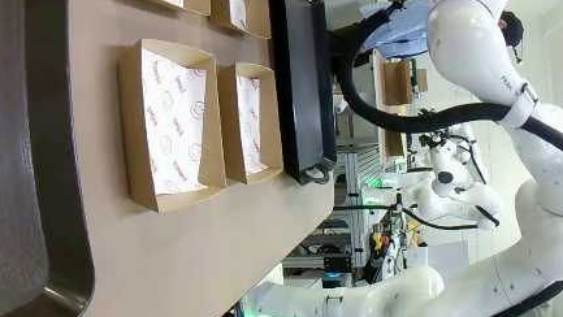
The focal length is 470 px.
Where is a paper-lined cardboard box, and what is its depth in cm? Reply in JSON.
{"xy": [252, 95], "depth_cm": 62.2}
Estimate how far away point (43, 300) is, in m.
0.273
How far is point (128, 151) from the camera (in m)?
0.375
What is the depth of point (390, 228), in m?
2.828
